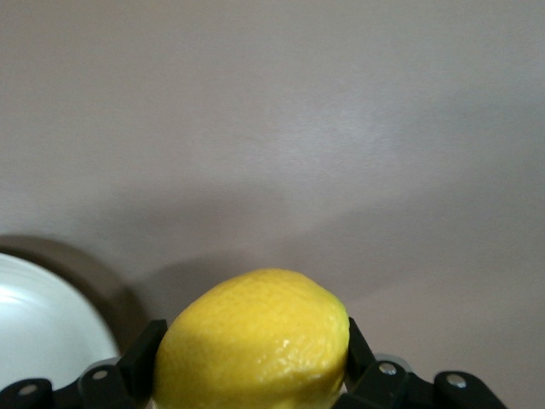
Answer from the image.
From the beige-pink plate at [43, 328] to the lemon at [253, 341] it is 0.18 meters.
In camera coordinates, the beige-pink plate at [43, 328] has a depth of 0.22 meters.
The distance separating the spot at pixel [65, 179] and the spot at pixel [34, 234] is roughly 0.05 meters.
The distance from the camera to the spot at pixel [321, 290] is 0.14 meters.
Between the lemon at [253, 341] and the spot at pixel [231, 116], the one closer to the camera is the lemon at [253, 341].
